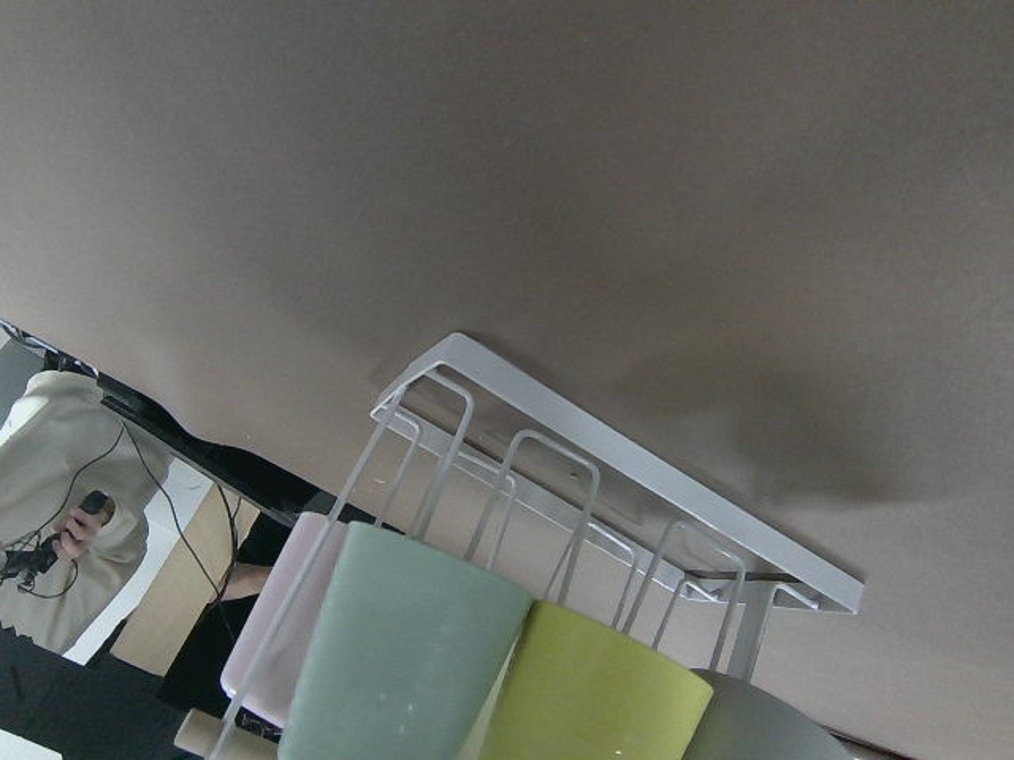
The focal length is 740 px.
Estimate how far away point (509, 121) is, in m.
0.178
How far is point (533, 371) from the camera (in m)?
0.294
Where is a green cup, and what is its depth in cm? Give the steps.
Position in the image: (417, 629)
Opposite edges: (312, 636), (484, 700)
Apparent span = √((484 − 312)² + (700 − 636)²) = 184 px
Real span ≈ 6.4 cm
Depth = focal length × real span ÷ apparent span = 740 × 6.4 ÷ 184 = 25.7 cm
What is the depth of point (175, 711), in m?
1.183
